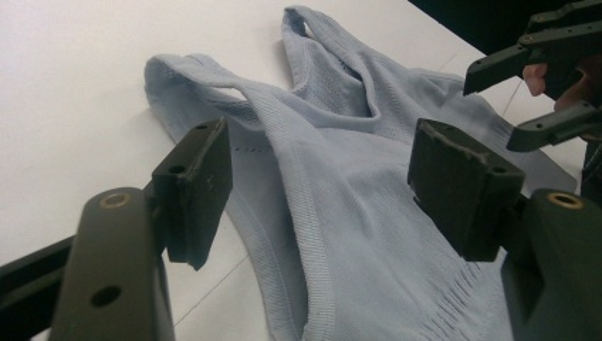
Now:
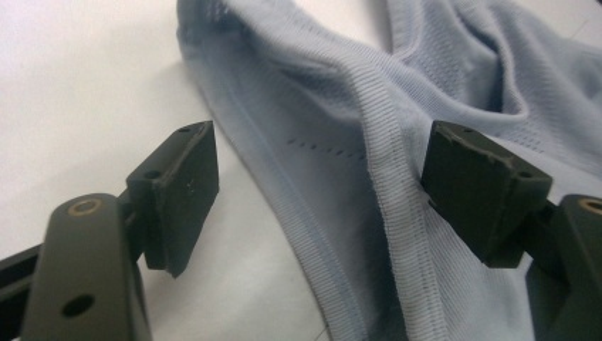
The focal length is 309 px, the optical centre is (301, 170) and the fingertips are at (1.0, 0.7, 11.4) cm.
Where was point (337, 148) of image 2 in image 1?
[251, 147]
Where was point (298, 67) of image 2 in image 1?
[226, 102]
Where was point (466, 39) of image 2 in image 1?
[340, 74]
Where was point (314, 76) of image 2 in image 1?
[237, 107]
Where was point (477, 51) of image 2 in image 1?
[349, 81]
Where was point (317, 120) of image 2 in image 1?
[240, 133]
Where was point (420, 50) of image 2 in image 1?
[314, 84]
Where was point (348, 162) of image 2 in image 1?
[264, 158]
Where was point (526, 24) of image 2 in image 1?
[379, 61]
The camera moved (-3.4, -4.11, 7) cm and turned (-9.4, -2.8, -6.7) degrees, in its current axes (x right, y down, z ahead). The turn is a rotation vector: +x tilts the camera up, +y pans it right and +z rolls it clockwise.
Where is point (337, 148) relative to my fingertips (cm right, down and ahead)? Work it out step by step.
Match in image 1: (251, 147)
Lens distortion: small
With the camera's turn undone = (251, 147) rotated by (9.4, 2.8, 6.7) degrees = (271, 90)
Parallax in x = 271 - 337 = -66 px
Pixels from centre = 271 - 301 = -30 px
Depth = (focal length * move right - pixels from centre * move ahead) / parallax = (309 * (-3.4) - (-30) * 7) / (-66) = (-1050.6 - (-210)) / (-66) = -840.6 / (-66) = 12.7 cm
Right of the camera = (x - centre x) * depth / focal length = (337 - 301) * 12.7 / 309 = 1.5 cm
Down from the camera = (y - centre y) * depth / focal length = (148 - 170) * 12.7 / 309 = -0.9 cm
From the fingertips = (right, down, depth) - fingertips = (1.5, -0.9, 12.7) - (1.0, 0.7, 11.4) = (0.5, -1.6, 1.3) cm
Between the fingers? no
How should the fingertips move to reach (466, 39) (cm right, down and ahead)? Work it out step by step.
Match in image 1: (340, 74)
Lens distortion: small
With the camera's turn undone = (340, 74) rotated by (9.4, 2.8, 6.7) degrees = (374, 21)
Parallax in x = 374 - 466 = -92 px
Pixels from centre = 374 - 301 = 73 px
Depth = (focal length * move right - pixels from centre * move ahead) / parallax = (309 * (-3.4) - 73 * 7) / (-92) = (-1050.6 - 511) / (-92) = -1561.6 / (-92) = 17.0 cm
Right of the camera ≈ 9.2 cm
Down from the camera ≈ -7.3 cm
From the fingertips = (right, down, depth) - fingertips = (9.2, -7.3, 17.0) - (1.0, 0.7, 11.4) = (8.2, -8.0, 5.6) cm
Between the fingers? no
